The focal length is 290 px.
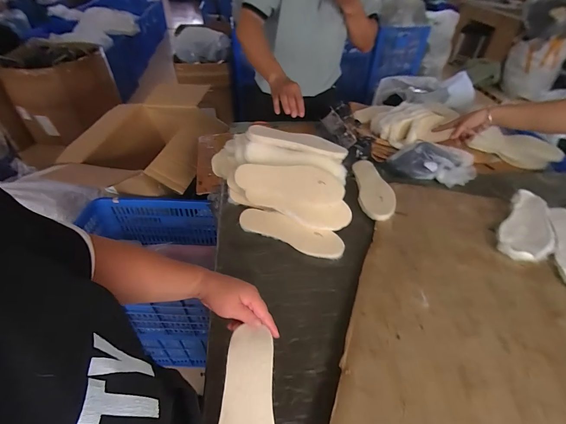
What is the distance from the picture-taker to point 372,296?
60.4 cm

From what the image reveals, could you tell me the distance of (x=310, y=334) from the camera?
0.584 meters

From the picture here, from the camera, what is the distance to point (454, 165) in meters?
0.909

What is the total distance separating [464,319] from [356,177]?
0.488 metres

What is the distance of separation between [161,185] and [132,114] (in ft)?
1.633

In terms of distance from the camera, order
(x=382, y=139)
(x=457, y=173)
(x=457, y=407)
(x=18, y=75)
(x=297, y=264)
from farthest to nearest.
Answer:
1. (x=18, y=75)
2. (x=382, y=139)
3. (x=457, y=173)
4. (x=297, y=264)
5. (x=457, y=407)

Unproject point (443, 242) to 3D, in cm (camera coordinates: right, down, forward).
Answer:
(38.6, 7.2, 70.0)

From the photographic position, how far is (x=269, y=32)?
1.051m

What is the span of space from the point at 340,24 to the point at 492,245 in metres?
0.943

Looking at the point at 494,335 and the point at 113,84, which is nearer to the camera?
the point at 494,335

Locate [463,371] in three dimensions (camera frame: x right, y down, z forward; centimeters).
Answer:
(30.1, 26.6, 48.4)

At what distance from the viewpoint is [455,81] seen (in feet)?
4.719

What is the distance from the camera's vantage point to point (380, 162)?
3.302ft

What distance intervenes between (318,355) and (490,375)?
11.14 inches

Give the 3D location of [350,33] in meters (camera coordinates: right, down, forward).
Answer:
(0.261, -0.690, 1.120)

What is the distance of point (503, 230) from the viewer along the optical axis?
69.2 cm

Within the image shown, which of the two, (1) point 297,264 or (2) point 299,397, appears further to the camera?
(1) point 297,264

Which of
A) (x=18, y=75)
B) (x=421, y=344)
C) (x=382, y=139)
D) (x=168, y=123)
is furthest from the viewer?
(x=18, y=75)

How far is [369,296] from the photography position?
1.982 ft

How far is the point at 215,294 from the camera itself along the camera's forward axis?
0.447 meters

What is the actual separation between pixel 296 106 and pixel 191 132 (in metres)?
0.719

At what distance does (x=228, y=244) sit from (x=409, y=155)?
639 millimetres

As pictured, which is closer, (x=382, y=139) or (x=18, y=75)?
(x=382, y=139)
